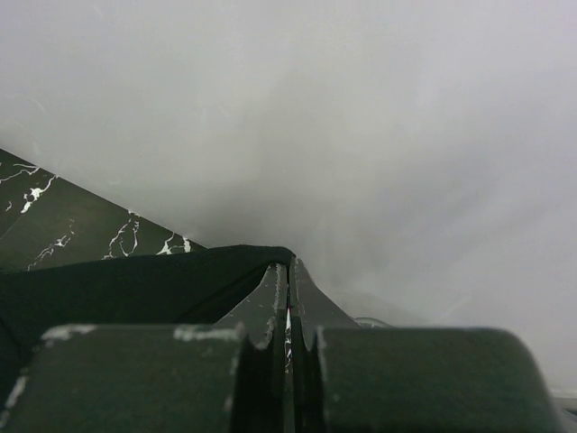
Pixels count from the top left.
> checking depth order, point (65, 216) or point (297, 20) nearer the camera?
Point (297, 20).
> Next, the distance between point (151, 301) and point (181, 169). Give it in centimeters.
12cm.
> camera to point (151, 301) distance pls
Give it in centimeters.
29cm.
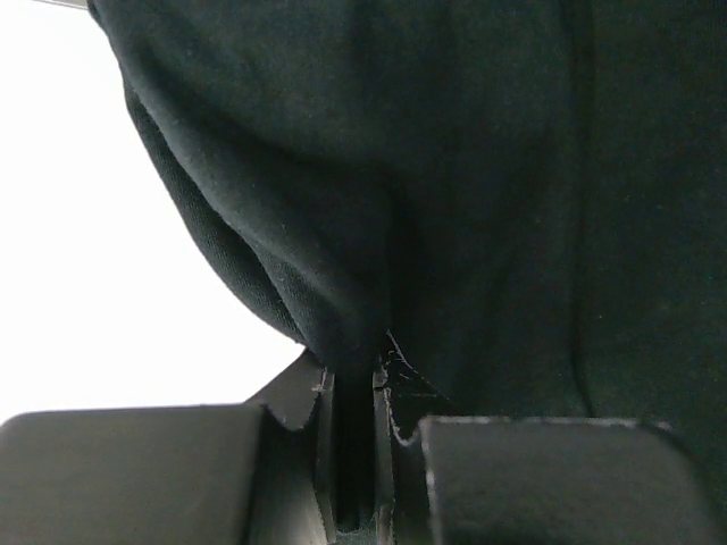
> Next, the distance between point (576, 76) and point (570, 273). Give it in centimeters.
6cm.
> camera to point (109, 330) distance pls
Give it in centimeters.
19cm.
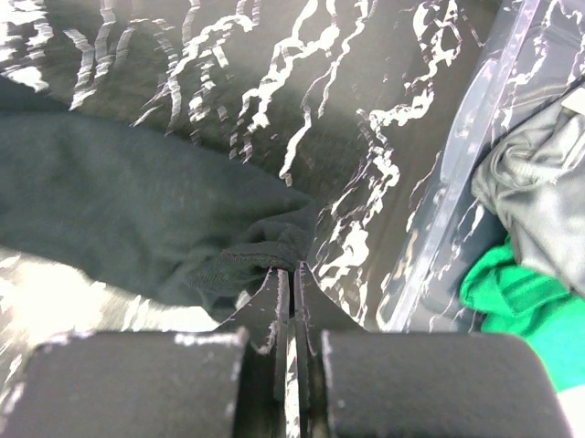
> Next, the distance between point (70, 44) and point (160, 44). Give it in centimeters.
7cm.
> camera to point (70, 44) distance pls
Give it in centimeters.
29cm.
